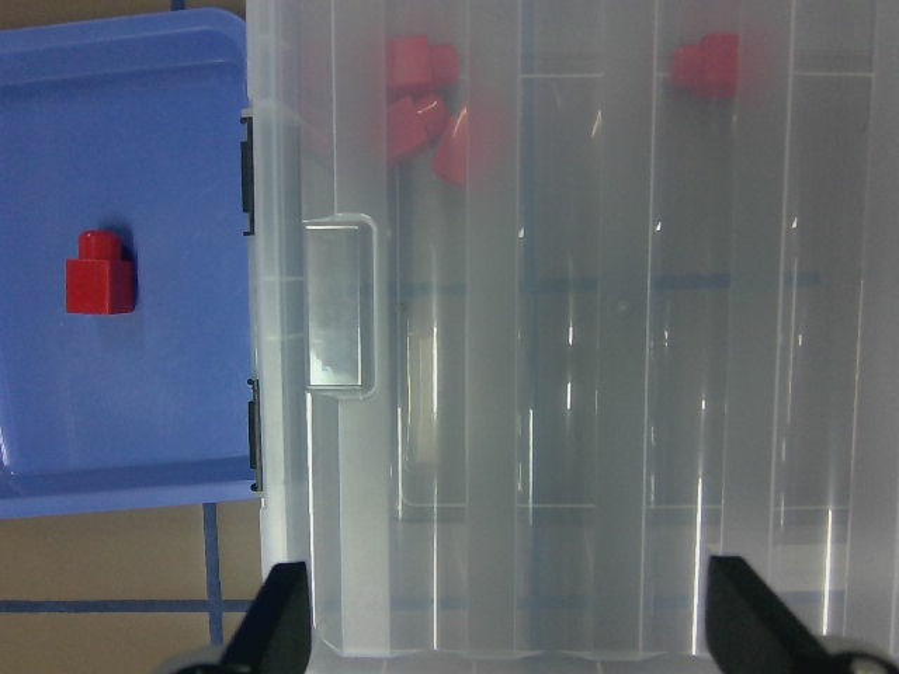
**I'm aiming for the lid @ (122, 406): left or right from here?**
left

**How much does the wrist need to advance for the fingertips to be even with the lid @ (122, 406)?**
12.2 inches

